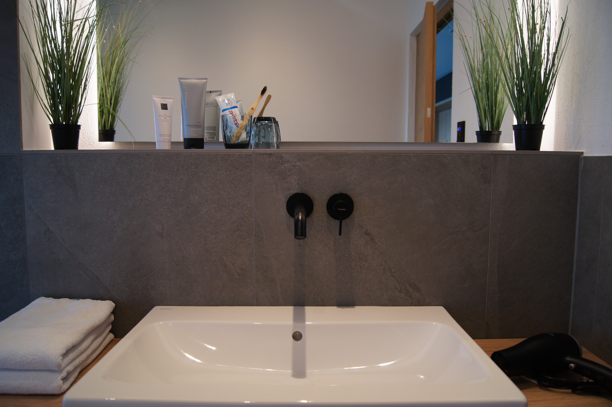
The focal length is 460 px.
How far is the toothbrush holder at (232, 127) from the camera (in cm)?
120.4
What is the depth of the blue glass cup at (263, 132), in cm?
127.5
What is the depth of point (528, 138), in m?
1.16
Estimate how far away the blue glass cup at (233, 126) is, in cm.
120.4
